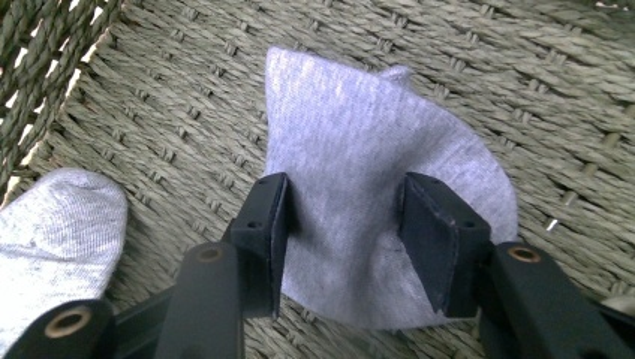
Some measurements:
<question>The spot at 187,241 — depth? [mm]</question>
<answer>128</answer>
<question>Distance, the spot at 491,145 to the spot at 150,269? [mm]</question>
<answer>135</answer>
<question>Where along the depth axis is the spot at 216,184, counting from the camera? [mm]</question>
<answer>128</answer>
<question>The spot at 36,269 from the spot at 632,89, distance? [mm]</question>
<answer>195</answer>
<question>Estimate depth: the spot at 632,89. [mm]</question>
<answer>99</answer>
<question>In terms of depth, which comes first from the camera: the spot at 491,145 or the spot at 150,269?</question>
<answer>spot at 491,145</answer>
<question>Say the depth of the spot at 511,220. [mm]</question>
<answer>91</answer>
